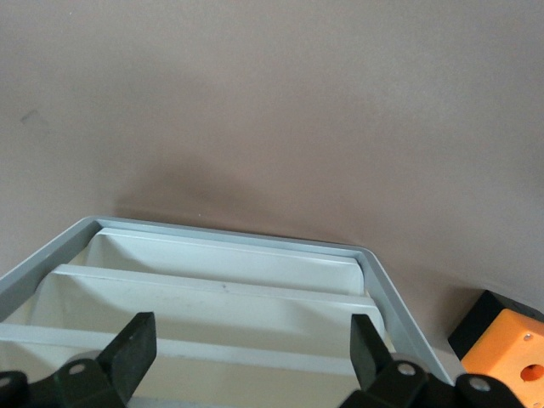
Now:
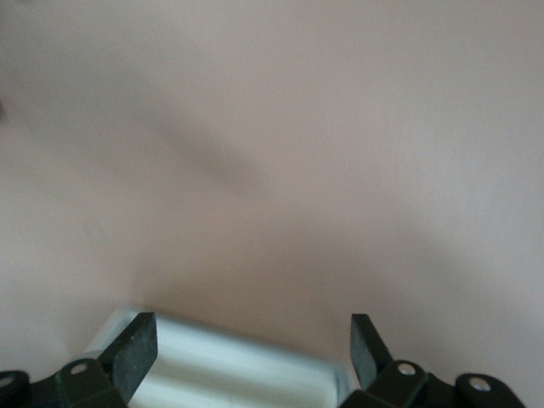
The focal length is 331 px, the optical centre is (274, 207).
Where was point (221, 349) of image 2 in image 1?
[210, 244]
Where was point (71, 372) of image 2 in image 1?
on the gripper
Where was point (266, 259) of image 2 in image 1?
[243, 115]
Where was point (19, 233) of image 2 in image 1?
out of view
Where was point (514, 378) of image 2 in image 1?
out of view
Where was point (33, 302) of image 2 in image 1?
out of view
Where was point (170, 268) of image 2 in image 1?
[130, 152]
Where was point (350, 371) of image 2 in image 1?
[375, 251]
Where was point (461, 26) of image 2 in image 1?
out of view
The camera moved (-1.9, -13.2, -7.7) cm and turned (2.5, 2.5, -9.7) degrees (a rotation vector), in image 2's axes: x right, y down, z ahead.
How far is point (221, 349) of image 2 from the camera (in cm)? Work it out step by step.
In image 1: (210, 244)
Lens distortion: small
Corrected for the turn = (210, 244) rotated by (-2.5, -2.5, 9.7) degrees = (188, 246)
Parallax in y = 246 - 349 = -103 px
Pixels from centre = 246 - 207 = 39 px
Depth = (focal length * move down - pixels from centre * move ahead) / parallax = (331 * (-13.2) - 39 * (-7.7)) / (-103) = (-4369.2 - (-300.3)) / (-103) = -4068.9 / (-103) = 39.5 cm
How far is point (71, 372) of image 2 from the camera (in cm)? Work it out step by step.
In image 1: it moves with the camera, so can't triangulate
Depth ~ 10.1 cm
